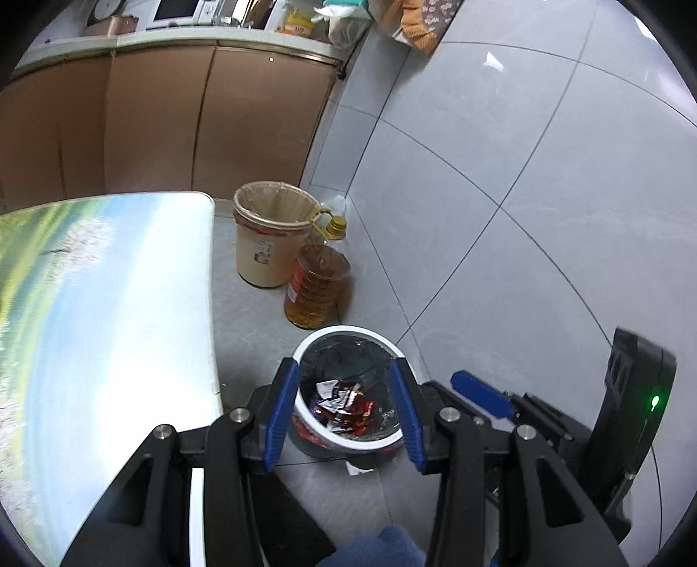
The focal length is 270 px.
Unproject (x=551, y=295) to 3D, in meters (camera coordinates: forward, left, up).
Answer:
(0.260, -0.258, -0.003)

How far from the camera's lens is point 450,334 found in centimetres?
43.1

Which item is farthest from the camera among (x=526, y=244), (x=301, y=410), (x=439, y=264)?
(x=439, y=264)

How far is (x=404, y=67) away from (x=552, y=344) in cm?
81.6

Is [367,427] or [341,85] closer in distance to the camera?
[367,427]

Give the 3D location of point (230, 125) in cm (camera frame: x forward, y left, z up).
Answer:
(77.8, 41.9, 61.6)

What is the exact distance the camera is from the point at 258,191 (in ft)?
2.60

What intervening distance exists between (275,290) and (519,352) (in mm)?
759

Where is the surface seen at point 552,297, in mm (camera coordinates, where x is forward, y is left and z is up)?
(259, -259, -5)

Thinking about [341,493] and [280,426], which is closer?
[280,426]

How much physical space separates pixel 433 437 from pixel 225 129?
1.07m

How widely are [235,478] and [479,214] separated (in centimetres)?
44.6

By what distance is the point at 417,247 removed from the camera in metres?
0.53

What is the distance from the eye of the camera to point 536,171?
273 mm

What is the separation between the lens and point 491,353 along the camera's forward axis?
345mm

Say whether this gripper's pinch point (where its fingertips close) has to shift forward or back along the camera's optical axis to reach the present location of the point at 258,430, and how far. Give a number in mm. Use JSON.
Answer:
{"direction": "back", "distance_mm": 59}

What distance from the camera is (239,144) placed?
84.4 cm

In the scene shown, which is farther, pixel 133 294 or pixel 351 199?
pixel 351 199

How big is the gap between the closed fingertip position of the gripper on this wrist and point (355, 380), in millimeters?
490

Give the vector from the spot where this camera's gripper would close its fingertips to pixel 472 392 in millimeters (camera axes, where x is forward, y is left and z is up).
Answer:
(49, -99, -41)

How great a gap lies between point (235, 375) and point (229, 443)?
65.0cm

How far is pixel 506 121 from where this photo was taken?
0.31 meters

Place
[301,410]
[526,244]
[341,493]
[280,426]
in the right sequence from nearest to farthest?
1. [280,426]
2. [526,244]
3. [301,410]
4. [341,493]

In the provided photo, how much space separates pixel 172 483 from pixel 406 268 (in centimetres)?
56.0

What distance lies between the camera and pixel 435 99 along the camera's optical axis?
0.47m

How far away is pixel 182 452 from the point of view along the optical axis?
0.198 ft

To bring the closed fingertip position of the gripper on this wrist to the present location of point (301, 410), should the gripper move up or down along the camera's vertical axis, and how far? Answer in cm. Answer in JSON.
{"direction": "down", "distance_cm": 14.4}
